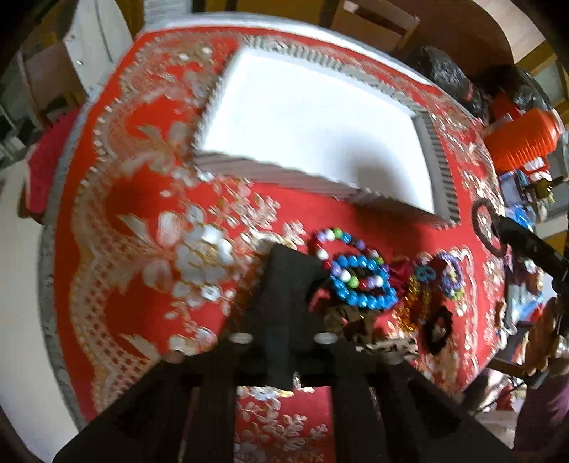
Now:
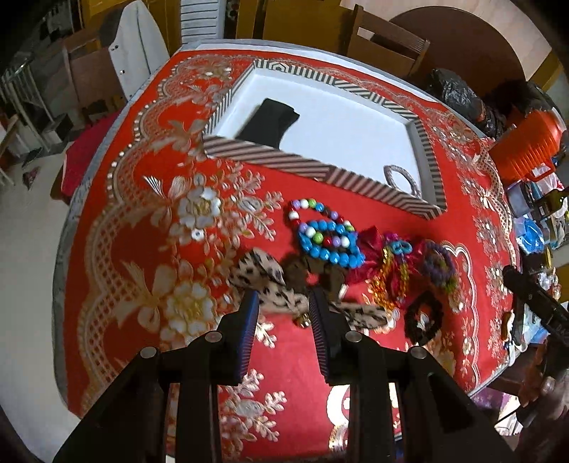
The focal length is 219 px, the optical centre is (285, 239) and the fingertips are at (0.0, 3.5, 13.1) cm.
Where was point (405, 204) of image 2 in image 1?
[423, 220]
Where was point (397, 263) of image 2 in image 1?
[421, 290]
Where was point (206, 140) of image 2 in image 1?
[199, 155]
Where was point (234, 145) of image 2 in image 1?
[237, 163]
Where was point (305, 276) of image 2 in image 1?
[341, 325]
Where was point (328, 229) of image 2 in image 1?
[358, 267]
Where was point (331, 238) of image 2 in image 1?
[366, 280]
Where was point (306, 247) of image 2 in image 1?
[341, 294]
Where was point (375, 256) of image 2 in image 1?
[401, 285]
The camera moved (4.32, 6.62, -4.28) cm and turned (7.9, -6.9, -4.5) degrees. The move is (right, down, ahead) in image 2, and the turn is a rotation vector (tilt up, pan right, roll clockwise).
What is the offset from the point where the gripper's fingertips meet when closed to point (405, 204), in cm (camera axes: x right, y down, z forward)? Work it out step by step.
Same point in image 1: (423, 220)
Lens distortion: too large to triangulate
Depth by eye ~ 25.2 cm
Right of the camera ~ 15.7 cm
Down from the camera ~ -4.5 cm
Offset = (right, down, depth) - fingertips = (15.7, -4.5, 25.2) - (0.0, 3.5, 13.1) = (15.7, -8.0, 12.1) cm
Would closing now pinch that exact spot? no
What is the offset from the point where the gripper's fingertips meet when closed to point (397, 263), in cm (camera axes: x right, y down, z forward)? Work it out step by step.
Same point in image 1: (421, 290)
Lens distortion: too large to triangulate
Depth by eye ~ 21.2 cm
Right of the camera ~ 12.1 cm
Down from the camera ~ 2.6 cm
Offset = (right, down, depth) - fingertips = (12.1, 2.6, 21.2) - (0.0, 3.5, 13.1) = (12.1, -0.9, 8.1) cm
Would closing now pinch that exact spot? no
